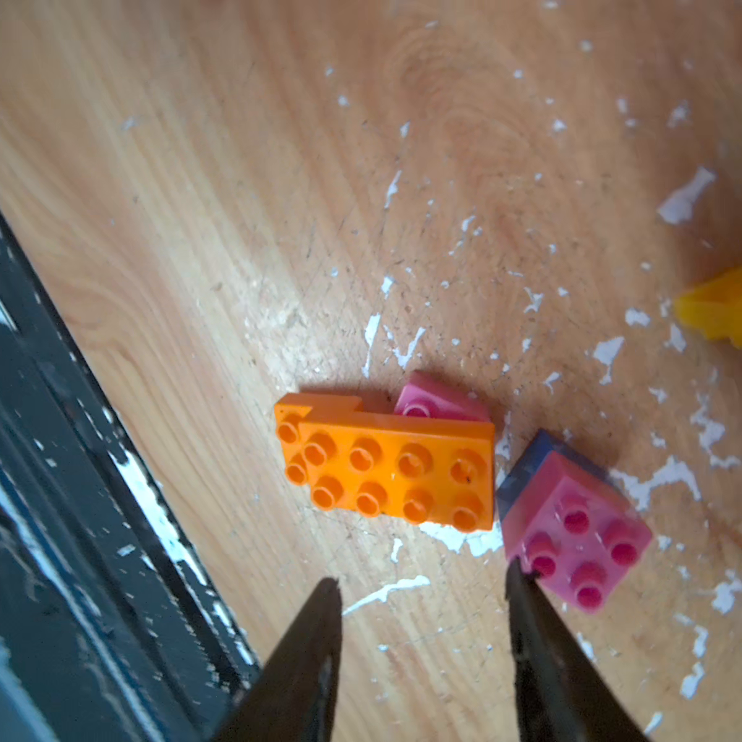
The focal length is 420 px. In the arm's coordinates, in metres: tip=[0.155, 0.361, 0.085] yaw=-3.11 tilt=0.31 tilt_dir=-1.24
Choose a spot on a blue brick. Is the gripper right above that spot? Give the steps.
Blue brick: pixel (524, 468)
Spot straight below the gripper: (439, 520)
Error right in the picture ~ 0.029 m
Error up in the picture ~ 0.007 m
Picture right, in the arm's axes = (cos(yaw), sin(yaw)) = (cos(-3.11), sin(-3.11)) = (-1.000, -0.032)
Picture up, in the arm's axes = (-sin(yaw), cos(yaw)) = (0.032, -1.000)
Move = error right * picture right + error up * picture up = 0.029 * (-1.000, -0.032) + 0.007 * (0.032, -1.000) = (-0.029, -0.008) m
Goal = tip + move = (0.155, 0.361) + (-0.029, -0.008) = (0.126, 0.353) m
Distance to move = sqrt((-0.029)**2 + (-0.008)**2) = 0.030 m
Lined up (within 0.02 m)? 0.030 >= 0.02, so no
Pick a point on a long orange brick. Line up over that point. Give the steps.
Long orange brick: pixel (389, 473)
Spot straight below the gripper: (439, 520)
Error right in the picture ~ -0.016 m
Error up in the picture ~ 0.012 m
Picture right, in the arm's axes = (cos(yaw), sin(yaw)) = (cos(-3.11), sin(-3.11)) = (-1.000, -0.032)
Picture up, in the arm's axes = (-sin(yaw), cos(yaw)) = (0.032, -1.000)
Move = error right * picture right + error up * picture up = -0.016 * (-1.000, -0.032) + 0.012 * (0.032, -1.000) = (0.016, -0.011) m
Goal = tip + move = (0.155, 0.361) + (0.016, -0.011) = (0.171, 0.350) m
Distance to move = sqrt(0.016**2 + (-0.011)**2) = 0.019 m
Already lined up (within 0.02 m)? 0.019 < 0.02, so yes
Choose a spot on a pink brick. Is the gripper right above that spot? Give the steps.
Pink brick: pixel (575, 526)
Spot straight below the gripper: (439, 520)
Error right in the picture ~ 0.040 m
Error up in the picture ~ 0.004 m
Picture right, in the arm's axes = (cos(yaw), sin(yaw)) = (cos(-3.11), sin(-3.11)) = (-1.000, -0.032)
Picture up, in the arm's axes = (-sin(yaw), cos(yaw)) = (0.032, -1.000)
Move = error right * picture right + error up * picture up = 0.040 * (-1.000, -0.032) + 0.004 * (0.032, -1.000) = (-0.040, -0.005) m
Goal = tip + move = (0.155, 0.361) + (-0.040, -0.005) = (0.115, 0.356) m
Distance to move = sqrt((-0.040)**2 + (-0.005)**2) = 0.040 m
Lined up (within 0.02 m)? 0.040 >= 0.02, so no
